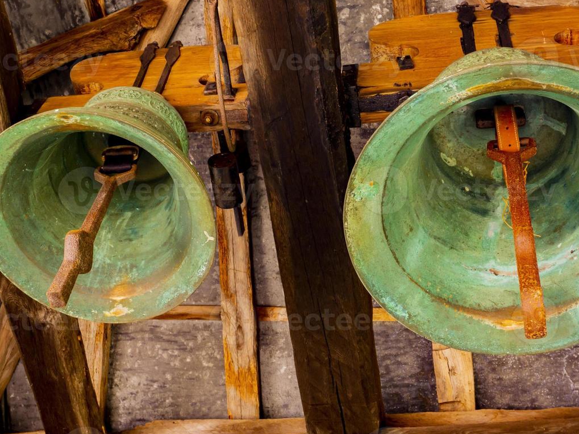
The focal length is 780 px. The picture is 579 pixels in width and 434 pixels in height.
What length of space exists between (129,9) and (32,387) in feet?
5.34

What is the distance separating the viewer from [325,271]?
2.39 meters

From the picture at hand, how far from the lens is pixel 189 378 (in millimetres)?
3826

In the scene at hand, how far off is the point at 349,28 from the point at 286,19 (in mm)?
1472

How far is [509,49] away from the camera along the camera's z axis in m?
1.70

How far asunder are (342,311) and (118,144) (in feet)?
2.81

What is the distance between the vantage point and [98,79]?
259cm

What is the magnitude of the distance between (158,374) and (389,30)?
85.7 inches

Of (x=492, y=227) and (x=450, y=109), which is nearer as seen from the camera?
(x=450, y=109)

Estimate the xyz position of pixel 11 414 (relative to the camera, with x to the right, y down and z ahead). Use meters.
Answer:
(-1.38, 0.98, 3.91)

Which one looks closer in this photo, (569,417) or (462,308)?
(462,308)

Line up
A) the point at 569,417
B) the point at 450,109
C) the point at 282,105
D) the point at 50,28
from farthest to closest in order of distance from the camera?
1. the point at 50,28
2. the point at 569,417
3. the point at 282,105
4. the point at 450,109

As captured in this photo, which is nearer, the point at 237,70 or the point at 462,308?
the point at 462,308

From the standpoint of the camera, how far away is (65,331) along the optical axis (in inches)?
112

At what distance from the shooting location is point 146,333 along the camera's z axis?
12.7ft

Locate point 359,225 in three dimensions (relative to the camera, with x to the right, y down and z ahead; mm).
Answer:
(156, 19, 1729)

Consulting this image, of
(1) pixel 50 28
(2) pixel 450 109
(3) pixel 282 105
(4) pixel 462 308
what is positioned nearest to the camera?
(2) pixel 450 109

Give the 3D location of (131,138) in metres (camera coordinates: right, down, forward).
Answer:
(-0.35, -0.17, 1.75)

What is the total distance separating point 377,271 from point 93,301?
2.53 feet

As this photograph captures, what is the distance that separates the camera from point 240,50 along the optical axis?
87.2 inches

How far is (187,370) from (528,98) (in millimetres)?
2402

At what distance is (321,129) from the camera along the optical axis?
7.15 feet

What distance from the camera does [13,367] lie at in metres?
3.61
